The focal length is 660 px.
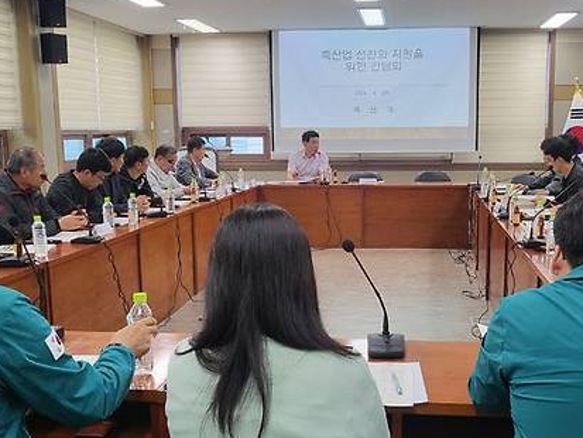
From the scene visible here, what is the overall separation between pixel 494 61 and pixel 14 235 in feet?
24.0

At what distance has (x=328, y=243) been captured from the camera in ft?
24.9

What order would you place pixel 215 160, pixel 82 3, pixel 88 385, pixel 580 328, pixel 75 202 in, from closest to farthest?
pixel 580 328, pixel 88 385, pixel 75 202, pixel 82 3, pixel 215 160

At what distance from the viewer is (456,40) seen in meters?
8.70

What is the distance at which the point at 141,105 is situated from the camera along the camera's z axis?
9.72m

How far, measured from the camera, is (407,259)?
6.83 m

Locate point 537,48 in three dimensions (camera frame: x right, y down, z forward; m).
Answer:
(3.32, -2.30, 8.77)

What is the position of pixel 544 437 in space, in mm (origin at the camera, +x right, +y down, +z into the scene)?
(451, 390, 1140)

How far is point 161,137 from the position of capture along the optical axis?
9889 millimetres

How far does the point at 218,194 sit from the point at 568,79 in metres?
5.22

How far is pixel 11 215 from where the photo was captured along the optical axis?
396 centimetres

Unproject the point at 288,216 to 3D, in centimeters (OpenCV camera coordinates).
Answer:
(0, 0, 129)

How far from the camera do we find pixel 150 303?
4.76 m

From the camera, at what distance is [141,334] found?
174 cm

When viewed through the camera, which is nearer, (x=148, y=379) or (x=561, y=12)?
(x=148, y=379)

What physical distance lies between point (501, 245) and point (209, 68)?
6083mm

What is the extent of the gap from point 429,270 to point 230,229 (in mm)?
5252

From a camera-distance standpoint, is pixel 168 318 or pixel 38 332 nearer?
pixel 38 332

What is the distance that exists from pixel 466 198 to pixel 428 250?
711 mm

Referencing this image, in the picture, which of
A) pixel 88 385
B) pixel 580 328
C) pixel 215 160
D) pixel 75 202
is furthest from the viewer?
pixel 215 160

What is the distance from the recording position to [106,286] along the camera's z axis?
158 inches

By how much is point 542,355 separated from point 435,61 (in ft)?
26.6

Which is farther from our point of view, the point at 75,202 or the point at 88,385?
the point at 75,202
